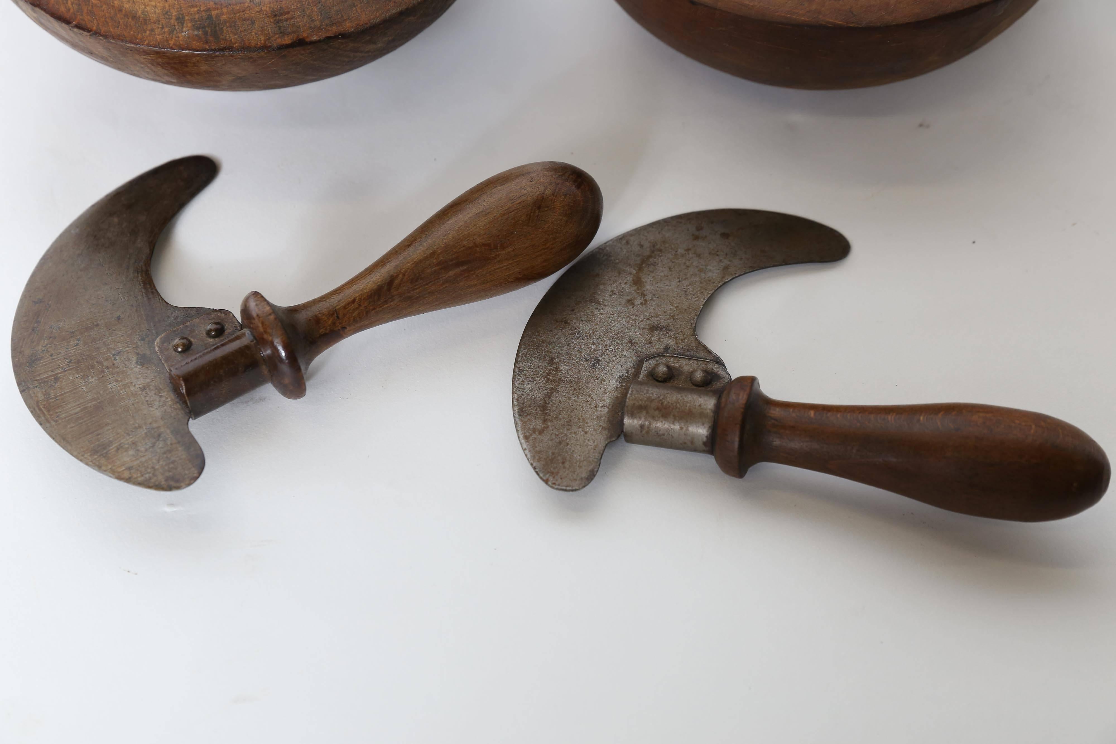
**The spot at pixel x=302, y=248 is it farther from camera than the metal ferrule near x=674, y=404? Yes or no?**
Yes.

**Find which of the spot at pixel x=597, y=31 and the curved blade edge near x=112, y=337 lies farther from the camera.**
The spot at pixel x=597, y=31.

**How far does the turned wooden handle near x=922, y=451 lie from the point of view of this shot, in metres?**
0.418 metres.

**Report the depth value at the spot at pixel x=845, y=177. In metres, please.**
0.535 metres.

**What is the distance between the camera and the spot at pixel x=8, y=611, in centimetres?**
45.0 centimetres.

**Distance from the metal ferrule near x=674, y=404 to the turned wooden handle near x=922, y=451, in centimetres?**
8.3 centimetres.

